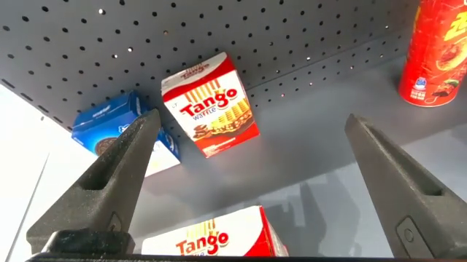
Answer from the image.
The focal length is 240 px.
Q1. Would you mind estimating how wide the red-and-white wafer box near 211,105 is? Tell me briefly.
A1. Somewhere near 10.3 cm.

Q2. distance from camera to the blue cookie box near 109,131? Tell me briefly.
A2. Depth: 33.2 cm.

